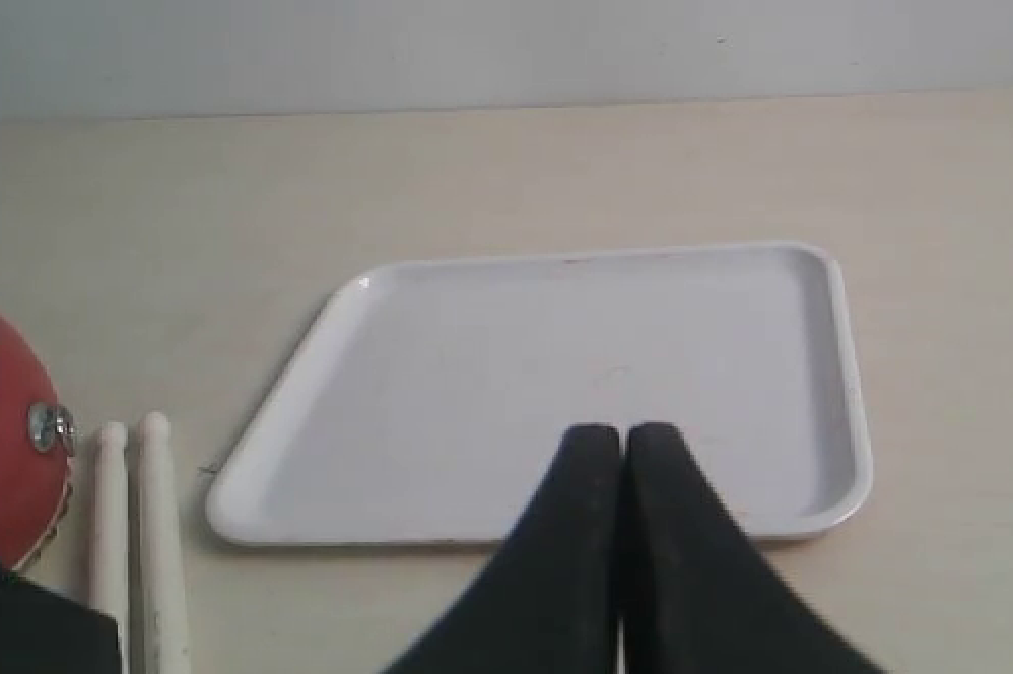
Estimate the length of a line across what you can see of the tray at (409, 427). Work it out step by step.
True span ≈ 26.2 cm
Edge pixels: (266, 400), (857, 389)
Span in pixels = √((857 - 266)² + (400 - 389)²) = 591 px
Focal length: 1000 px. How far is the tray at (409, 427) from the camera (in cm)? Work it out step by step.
Depth = focal length · true span / span in pixels = 1000 · 26.2 / 591 = 44.3 cm
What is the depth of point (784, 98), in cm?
69.2
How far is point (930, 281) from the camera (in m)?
0.48
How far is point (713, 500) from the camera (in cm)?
9.7
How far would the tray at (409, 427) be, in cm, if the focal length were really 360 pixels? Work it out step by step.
Depth = focal length · true span / span in pixels = 360 · 26.2 / 591 = 16.0 cm
